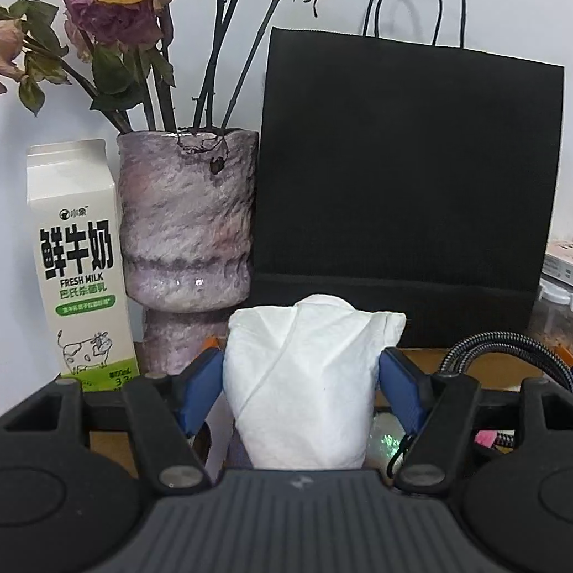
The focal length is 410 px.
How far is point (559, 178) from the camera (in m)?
0.415
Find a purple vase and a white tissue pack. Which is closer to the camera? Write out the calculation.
Purple vase: pixel (187, 241), depth ~ 30.9 cm
White tissue pack: pixel (306, 379), depth ~ 13.1 cm
Comparison: 13.1 < 30.9
Closer to the camera: white tissue pack
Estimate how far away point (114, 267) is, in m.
0.302
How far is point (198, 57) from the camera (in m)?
0.384
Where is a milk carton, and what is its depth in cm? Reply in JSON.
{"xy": [77, 263], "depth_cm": 28.2}
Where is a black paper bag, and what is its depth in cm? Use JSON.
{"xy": [411, 185], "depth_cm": 31.4}
